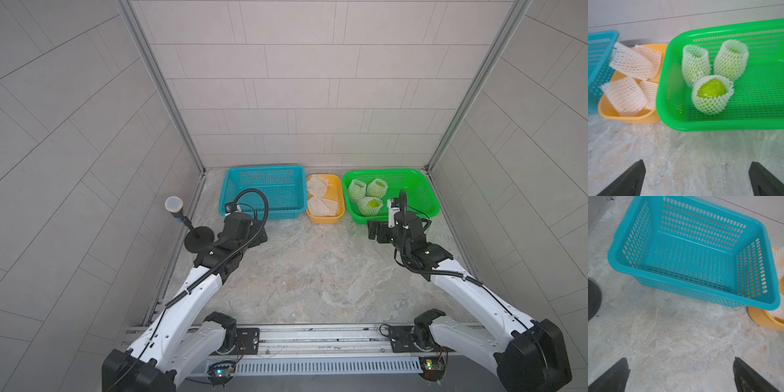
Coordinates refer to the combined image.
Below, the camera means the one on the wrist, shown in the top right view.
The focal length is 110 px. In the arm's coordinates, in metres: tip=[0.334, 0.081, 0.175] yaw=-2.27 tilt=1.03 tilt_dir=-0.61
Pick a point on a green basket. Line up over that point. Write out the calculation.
Green basket: pixel (756, 126)
Where the gripper would land: (708, 173)
Error right in the image ≈ 0.081 m
Error up in the image ≈ 0.054 m
Image right, in the arm's axes = (cos(yaw), sin(yaw)) = (cos(-2.27), sin(-2.27)) = (-0.644, -0.765)
Image up, in the arm's axes = (-sin(yaw), cos(yaw)) = (0.765, -0.644)
Move = error right · image right + error up · image up = 0.081 · (-0.644, -0.765) + 0.054 · (0.765, -0.644) = (-0.011, -0.097) m
Target = tip + move = (0.334, 0.081) + (-0.011, -0.097) = (0.323, -0.016) m
Length of the move = √((-0.011)² + (-0.097)²) = 0.098 m
Lined up before the move (within 0.02 m)? 0.098 ≥ 0.02, so no
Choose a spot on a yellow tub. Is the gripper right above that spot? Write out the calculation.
Yellow tub: pixel (632, 119)
Where the gripper would land: (708, 173)
Error right in the image ≈ -0.154 m
Error up in the image ≈ 0.090 m
Image right, in the arm's axes = (cos(yaw), sin(yaw)) = (cos(-2.27), sin(-2.27)) = (-0.644, -0.765)
Image up, in the arm's axes = (-sin(yaw), cos(yaw)) = (0.765, -0.644)
Move = error right · image right + error up · image up = -0.154 · (-0.644, -0.765) + 0.090 · (0.765, -0.644) = (0.168, 0.060) m
Target = tip + move = (0.334, 0.081) + (0.168, 0.060) = (0.502, 0.141) m
Length of the move = √(0.168² + 0.060²) = 0.178 m
Lined up (within 0.02 m)? 0.178 ≥ 0.02, so no
